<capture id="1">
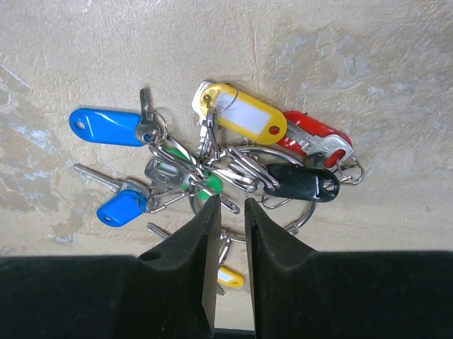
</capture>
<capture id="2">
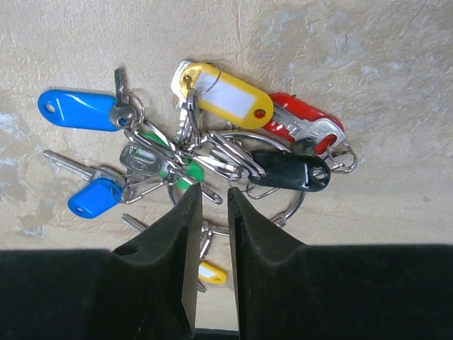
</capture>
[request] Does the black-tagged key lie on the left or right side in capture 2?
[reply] right
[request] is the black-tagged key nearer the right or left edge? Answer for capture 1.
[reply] right
